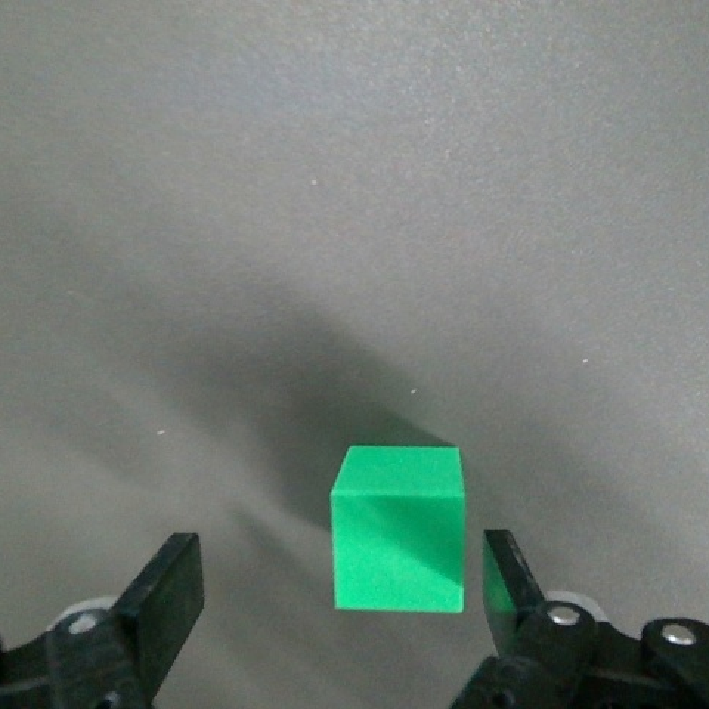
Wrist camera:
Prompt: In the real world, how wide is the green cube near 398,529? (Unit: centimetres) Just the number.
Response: 3.4

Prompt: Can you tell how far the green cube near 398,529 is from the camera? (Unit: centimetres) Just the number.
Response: 14.8

